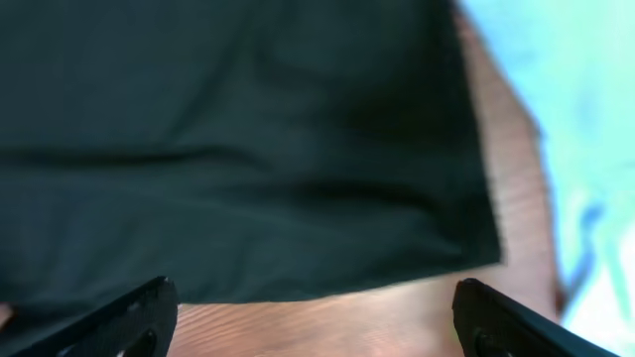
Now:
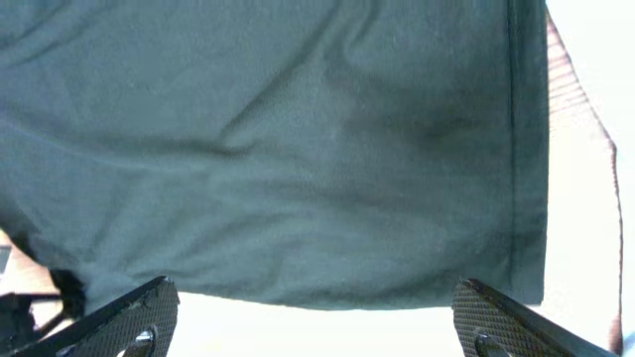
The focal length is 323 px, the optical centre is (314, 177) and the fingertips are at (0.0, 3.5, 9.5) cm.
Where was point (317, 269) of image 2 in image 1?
[286, 261]
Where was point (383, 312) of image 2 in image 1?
[356, 295]
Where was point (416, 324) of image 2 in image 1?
[389, 303]
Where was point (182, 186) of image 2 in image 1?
[133, 198]
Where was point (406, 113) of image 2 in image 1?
[345, 103]
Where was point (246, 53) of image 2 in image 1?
[173, 56]
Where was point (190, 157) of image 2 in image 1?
[140, 165]
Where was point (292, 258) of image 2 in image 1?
[258, 254]
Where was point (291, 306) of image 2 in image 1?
[263, 302]
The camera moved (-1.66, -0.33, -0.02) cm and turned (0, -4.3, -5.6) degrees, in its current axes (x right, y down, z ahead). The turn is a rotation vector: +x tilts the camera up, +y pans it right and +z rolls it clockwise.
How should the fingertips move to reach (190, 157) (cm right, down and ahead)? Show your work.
Same point in image 1: (140, 165)
Lens distortion: small, but the shift is too small to rely on once the turn is undone
Estimated depth ≈ 28.9 cm
Right of the camera = (x − centre x) × depth / focal length = (190 − 314) × 28.9 / 323 = -11.1 cm
Down from the camera = (y − centre y) × depth / focal length = (157 − 177) × 28.9 / 323 = -1.8 cm
From the fingertips = (right, down, depth) − fingertips = (-11.1, -1.8, 28.9) − (0.0, 3.5, 9.5) = (-11.1, -5.3, 19.4) cm
If I closed now, would that point be between the fingertips? no
